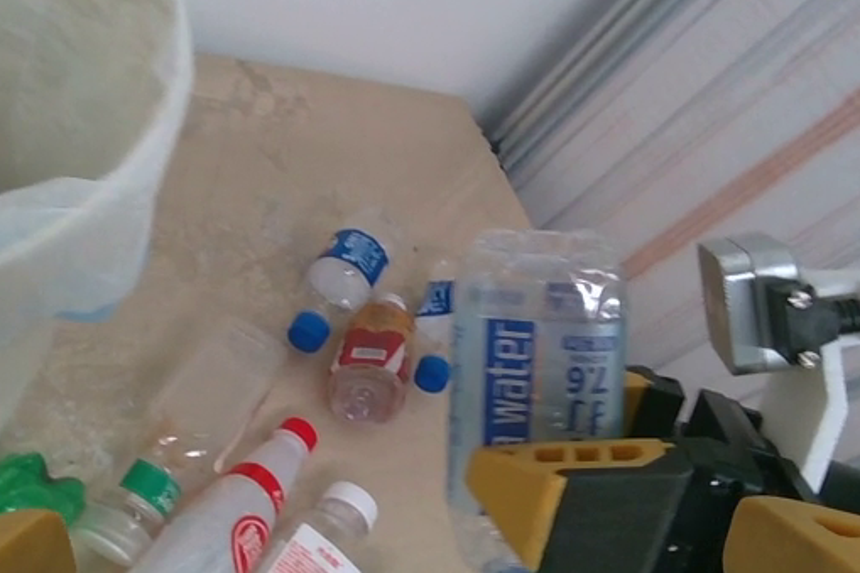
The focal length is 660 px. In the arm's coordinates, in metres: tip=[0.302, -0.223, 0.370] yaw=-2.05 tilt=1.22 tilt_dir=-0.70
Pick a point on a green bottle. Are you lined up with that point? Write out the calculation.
Green bottle: pixel (16, 482)
Going straight down, the gripper lands: below the picture
Error right in the picture ≈ -0.044 m
Error up in the picture ≈ 0.111 m
Picture right, in the arm's axes = (cos(yaw), sin(yaw)) = (cos(-2.05), sin(-2.05)) = (-0.461, -0.887)
Picture up, in the arm's axes = (-sin(yaw), cos(yaw)) = (0.887, -0.461)
Move = error right × picture right + error up × picture up = -0.044 × (-0.461, -0.887) + 0.111 × (0.887, -0.461) = (0.119, -0.012) m
New position = tip + move = (0.302, -0.223) + (0.119, -0.012) = (0.421, -0.235) m
Distance to move = √(0.119² + (-0.012)²) = 0.120 m
Lined up (within 0.02 m)? 0.120 ≥ 0.02, so no
